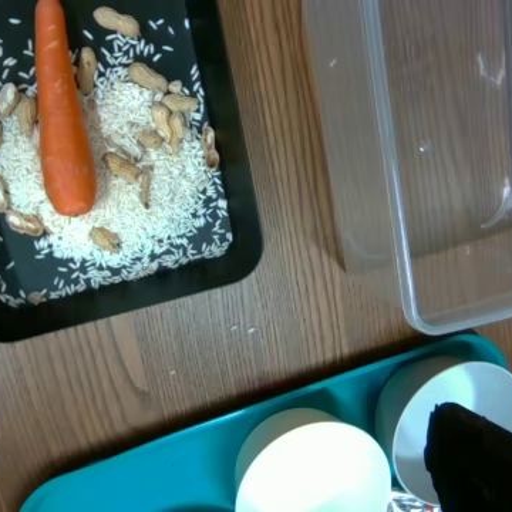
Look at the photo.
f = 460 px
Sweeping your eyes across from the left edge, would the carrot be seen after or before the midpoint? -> before
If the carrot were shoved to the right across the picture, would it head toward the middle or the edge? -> the middle
